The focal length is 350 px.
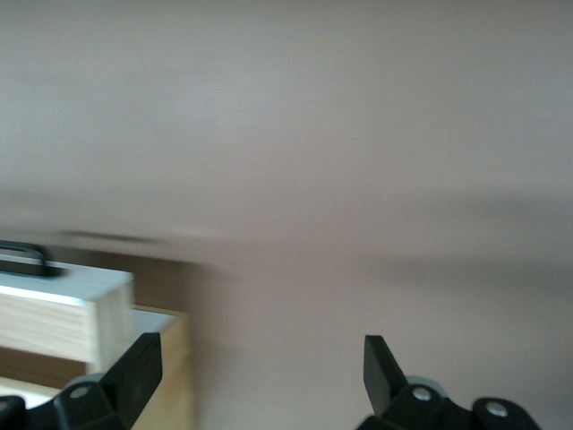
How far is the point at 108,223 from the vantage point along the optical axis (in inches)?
21.71

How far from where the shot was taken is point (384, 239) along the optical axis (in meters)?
0.455

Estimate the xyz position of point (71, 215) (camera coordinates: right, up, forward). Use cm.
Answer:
(-35.8, 0.2, 56.6)

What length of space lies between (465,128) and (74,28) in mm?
547

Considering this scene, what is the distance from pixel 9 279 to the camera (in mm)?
392

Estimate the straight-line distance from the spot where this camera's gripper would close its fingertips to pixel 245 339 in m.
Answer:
0.402

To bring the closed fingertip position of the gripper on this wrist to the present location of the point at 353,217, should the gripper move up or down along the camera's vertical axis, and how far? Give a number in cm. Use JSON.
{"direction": "up", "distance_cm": 5.9}

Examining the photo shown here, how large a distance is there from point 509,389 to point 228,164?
0.488 meters

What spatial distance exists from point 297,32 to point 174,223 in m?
0.316

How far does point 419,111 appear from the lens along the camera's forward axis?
412mm

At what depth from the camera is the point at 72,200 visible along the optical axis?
0.558 metres

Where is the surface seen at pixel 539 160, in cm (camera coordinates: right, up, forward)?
(28.8, 6.4, 39.5)

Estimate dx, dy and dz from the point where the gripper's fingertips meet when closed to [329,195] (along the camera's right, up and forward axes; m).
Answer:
(0.064, 0.087, 0.296)

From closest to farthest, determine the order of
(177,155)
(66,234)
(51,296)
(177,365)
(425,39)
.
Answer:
(51,296)
(425,39)
(177,155)
(177,365)
(66,234)

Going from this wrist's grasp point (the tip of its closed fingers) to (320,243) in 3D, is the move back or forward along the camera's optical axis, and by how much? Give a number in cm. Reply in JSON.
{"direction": "forward", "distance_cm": 31.3}

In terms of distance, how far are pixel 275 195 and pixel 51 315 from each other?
0.311 meters

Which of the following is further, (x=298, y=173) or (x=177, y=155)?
(x=177, y=155)

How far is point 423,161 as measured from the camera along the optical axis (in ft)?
1.390

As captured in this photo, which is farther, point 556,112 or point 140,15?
point 140,15

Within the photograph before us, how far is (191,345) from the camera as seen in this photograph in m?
0.566

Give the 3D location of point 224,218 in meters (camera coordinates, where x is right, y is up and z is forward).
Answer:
(-0.093, -0.003, 0.502)

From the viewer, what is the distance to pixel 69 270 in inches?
16.41

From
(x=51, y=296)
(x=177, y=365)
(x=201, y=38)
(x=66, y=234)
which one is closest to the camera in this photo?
(x=51, y=296)

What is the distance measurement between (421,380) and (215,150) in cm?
43.4

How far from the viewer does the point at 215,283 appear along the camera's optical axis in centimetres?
53.0

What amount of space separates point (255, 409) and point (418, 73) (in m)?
0.552

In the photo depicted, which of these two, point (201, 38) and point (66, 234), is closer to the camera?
point (201, 38)
